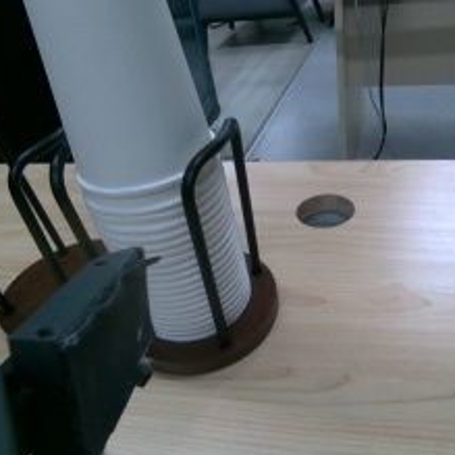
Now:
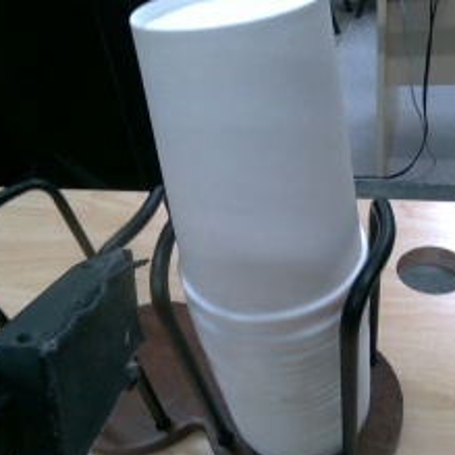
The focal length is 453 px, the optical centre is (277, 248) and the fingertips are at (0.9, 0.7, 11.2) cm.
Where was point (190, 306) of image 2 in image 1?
[83, 196]
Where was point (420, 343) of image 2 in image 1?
[303, 262]
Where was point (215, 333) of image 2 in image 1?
[100, 212]
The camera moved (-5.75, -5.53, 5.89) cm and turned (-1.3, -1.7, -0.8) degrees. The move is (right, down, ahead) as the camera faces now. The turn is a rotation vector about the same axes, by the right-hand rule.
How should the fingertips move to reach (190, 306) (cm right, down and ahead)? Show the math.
Match in image 1: (83, 196)
Lens distortion: small
With the camera's turn undone = (83, 196) rotated by (1.3, 1.7, 0.8) degrees = (99, 184)
Disparity in y = 184 − 306 = -122 px
Pixels from centre = 184 − 248 = -64 px
Depth = (focal length × move down − pixels from centre × move ahead) ÷ disparity = (453 × (-5.53) − (-64) × 5.89) ÷ (-122) = (-2505.09 − (-376.96)) ÷ (-122) = -2128.13 ÷ (-122) = 17.4 cm
Right of the camera = (x − centre x) × depth ÷ focal length = (190 − 277) × 17.4 ÷ 453 = -3.3 cm
Down from the camera = (y − centre y) × depth ÷ focal length = (306 − 248) × 17.4 ÷ 453 = 2.2 cm
Offset = (right, down, depth) − fingertips = (-3.3, 2.2, 17.4) − (0.9, 0.7, 11.2) = (-4.2, 1.5, 6.2) cm
Between the fingers? no
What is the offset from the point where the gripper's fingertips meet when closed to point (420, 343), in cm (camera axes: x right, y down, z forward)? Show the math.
Match in image 1: (303, 262)
Lens distortion: small
With the camera's turn undone = (303, 262) rotated by (1.3, 1.7, 0.8) degrees = (316, 252)
Disparity in x = 316 − 420 = -104 px
Pixels from centre = 316 − 277 = 39 px
Depth = (focal length × move right − pixels from centre × move ahead) ÷ disparity = (453 × (-5.75) − 39 × 5.89) ÷ (-104) = (-2604.75 − 229.71) ÷ (-104) = -2834.46 ÷ (-104) = 27.3 cm
Right of the camera = (x − centre x) × depth ÷ focal length = (420 − 277) × 27.3 ÷ 453 = 8.6 cm
Down from the camera = (y − centre y) × depth ÷ focal length = (343 − 248) × 27.3 ÷ 453 = 5.7 cm
Offset = (right, down, depth) − fingertips = (8.6, 5.7, 27.3) − (0.9, 0.7, 11.2) = (7.7, 5.0, 16.1) cm
Between the fingers? no
